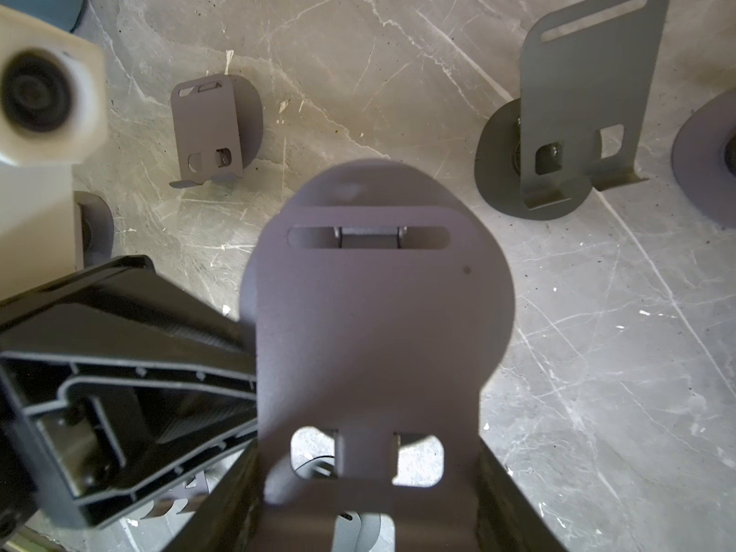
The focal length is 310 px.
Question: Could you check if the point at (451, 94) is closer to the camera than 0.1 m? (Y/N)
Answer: N

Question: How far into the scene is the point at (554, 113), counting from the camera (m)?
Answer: approximately 0.16 m

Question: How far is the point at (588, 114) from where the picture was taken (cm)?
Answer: approximately 16 cm

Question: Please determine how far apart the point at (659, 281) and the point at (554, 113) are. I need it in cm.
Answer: approximately 15 cm

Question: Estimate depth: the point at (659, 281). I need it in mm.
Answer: approximately 219 mm

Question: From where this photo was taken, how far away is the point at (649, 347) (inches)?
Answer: approximately 9 in

